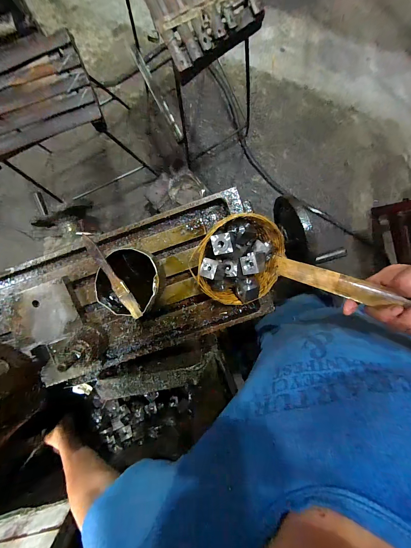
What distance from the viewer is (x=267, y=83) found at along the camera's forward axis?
1.180 meters

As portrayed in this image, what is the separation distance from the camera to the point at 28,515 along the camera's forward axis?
1.451 metres

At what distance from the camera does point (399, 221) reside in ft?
3.856

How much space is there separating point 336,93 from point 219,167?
0.713 meters

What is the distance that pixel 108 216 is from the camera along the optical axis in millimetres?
1322

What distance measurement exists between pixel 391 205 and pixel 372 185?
0.457 feet

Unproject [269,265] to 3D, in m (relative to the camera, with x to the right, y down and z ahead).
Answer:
(0.105, -0.015, 0.389)

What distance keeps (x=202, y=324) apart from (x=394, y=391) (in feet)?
1.007

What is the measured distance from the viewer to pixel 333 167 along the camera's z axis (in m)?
1.257

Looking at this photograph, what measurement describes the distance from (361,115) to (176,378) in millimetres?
1444

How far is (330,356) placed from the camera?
1.020ft

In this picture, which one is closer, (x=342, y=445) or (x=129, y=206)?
(x=342, y=445)

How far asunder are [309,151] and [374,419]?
1.343 metres

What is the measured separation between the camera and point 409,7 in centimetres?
110.9

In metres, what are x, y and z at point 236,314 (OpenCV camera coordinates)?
(0.060, 0.079, 0.467)

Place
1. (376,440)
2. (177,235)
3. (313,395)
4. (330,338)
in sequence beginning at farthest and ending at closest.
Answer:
(177,235) → (330,338) → (313,395) → (376,440)

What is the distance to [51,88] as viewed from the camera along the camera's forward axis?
2.170 ft

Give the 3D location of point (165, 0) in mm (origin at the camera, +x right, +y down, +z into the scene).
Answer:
(-93, -629, 548)

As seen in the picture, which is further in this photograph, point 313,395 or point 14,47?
point 14,47

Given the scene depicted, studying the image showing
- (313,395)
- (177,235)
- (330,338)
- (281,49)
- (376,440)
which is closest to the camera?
(376,440)

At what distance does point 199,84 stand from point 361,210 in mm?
1069

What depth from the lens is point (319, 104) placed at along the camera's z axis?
117.0cm

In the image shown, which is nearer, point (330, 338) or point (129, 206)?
point (330, 338)
